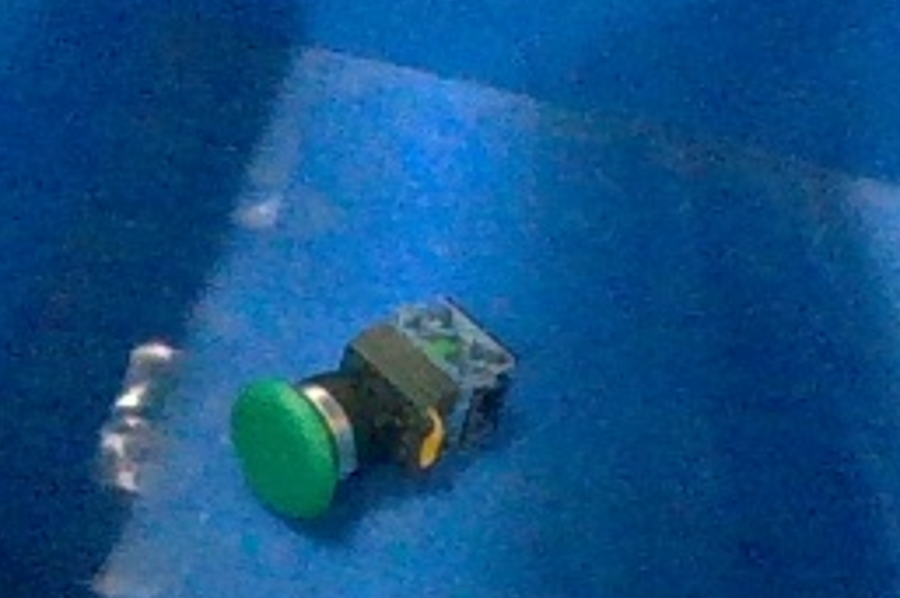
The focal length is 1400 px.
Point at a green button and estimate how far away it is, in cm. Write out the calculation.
Pixel: (285, 445)
Opposite edges: (253, 383), (317, 511)
Size in the image = sqrt((317 - 253)^2 + (511 - 383)^2) = 143 px
Actual size ≈ 3.8 cm
Distance = focal length * actual size / size in the image = 1400 * 3.8 / 143 = 37.2 cm
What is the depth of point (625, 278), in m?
0.493
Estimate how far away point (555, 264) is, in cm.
48.9
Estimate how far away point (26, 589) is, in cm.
34.5
